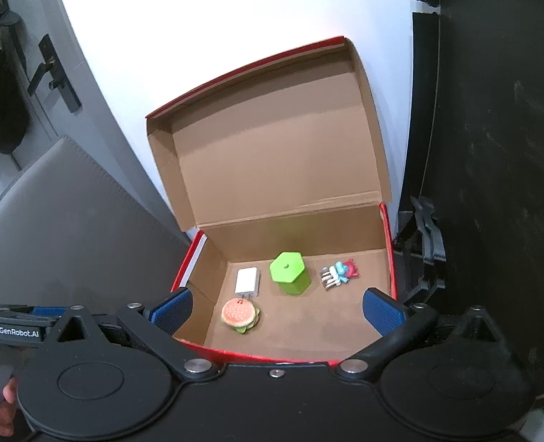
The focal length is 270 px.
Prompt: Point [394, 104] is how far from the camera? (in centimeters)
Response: 30.9 centimeters.

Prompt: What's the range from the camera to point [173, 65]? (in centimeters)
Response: 33.8 centimeters.

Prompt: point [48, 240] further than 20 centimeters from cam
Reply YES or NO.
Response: YES.

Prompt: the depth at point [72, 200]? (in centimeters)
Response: 30.7 centimeters.

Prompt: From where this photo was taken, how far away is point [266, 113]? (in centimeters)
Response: 33.5 centimeters.

